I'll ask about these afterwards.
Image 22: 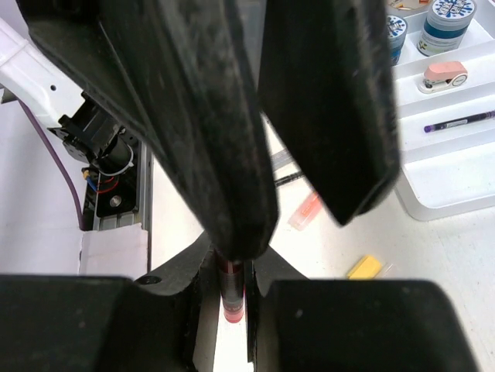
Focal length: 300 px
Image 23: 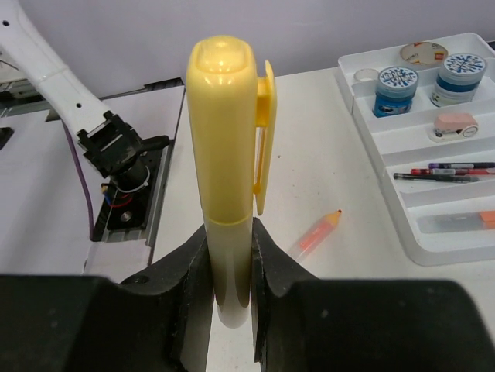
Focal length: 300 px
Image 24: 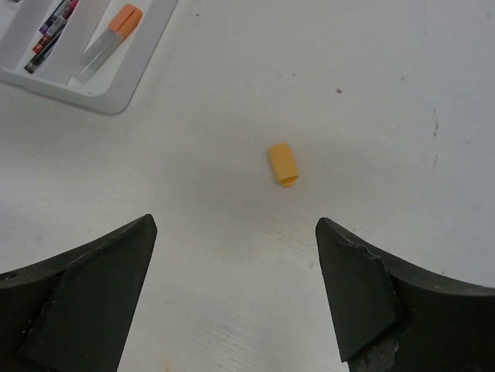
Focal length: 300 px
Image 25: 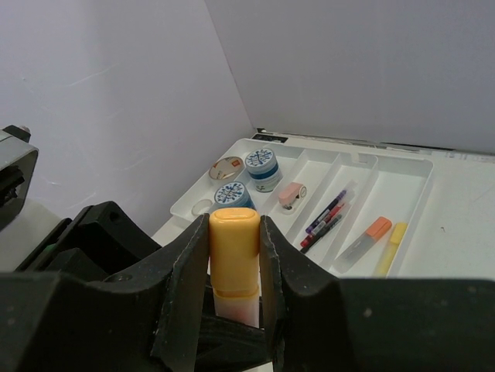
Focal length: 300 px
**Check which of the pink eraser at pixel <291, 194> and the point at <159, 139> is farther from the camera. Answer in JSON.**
{"answer": "point at <159, 139>"}

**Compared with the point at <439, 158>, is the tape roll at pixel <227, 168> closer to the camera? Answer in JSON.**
{"answer": false}

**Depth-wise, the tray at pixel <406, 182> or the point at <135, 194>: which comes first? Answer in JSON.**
{"answer": "tray at pixel <406, 182>"}

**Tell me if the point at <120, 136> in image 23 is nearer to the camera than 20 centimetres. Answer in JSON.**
{"answer": false}

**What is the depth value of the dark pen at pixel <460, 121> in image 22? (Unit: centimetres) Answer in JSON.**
{"answer_cm": 44.4}

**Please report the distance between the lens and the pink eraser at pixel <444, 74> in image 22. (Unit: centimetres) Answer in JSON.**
{"answer_cm": 45.8}

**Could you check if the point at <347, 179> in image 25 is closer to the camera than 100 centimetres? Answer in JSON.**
{"answer": true}

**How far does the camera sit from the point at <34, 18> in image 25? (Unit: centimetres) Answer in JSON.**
{"answer_cm": 47.6}

